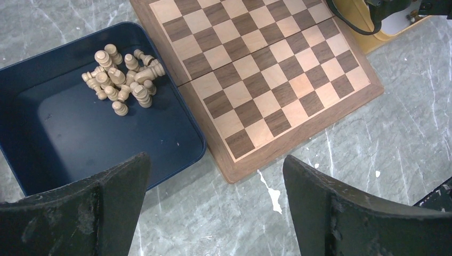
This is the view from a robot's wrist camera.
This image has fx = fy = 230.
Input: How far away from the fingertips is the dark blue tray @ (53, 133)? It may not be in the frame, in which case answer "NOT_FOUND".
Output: Approximately 25.1 cm.
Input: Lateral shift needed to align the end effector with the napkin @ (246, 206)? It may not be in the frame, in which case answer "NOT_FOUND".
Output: NOT_FOUND
